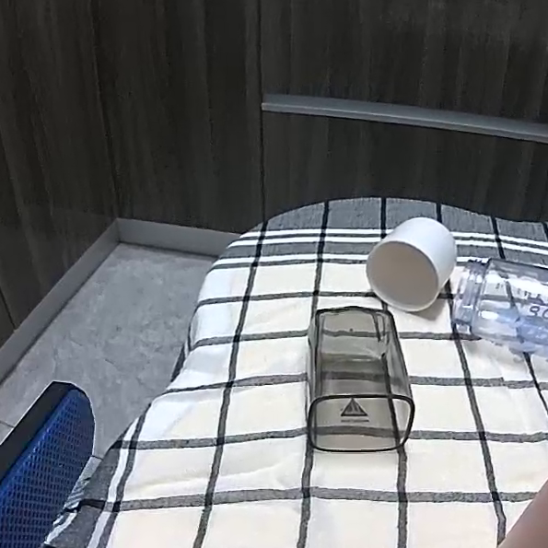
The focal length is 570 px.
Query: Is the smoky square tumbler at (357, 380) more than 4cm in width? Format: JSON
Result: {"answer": true}
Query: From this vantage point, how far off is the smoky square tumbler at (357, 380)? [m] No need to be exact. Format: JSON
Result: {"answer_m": 0.41}
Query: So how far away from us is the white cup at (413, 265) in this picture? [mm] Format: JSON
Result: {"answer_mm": 461}
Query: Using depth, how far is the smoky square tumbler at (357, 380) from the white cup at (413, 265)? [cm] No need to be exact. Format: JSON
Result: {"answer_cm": 11}
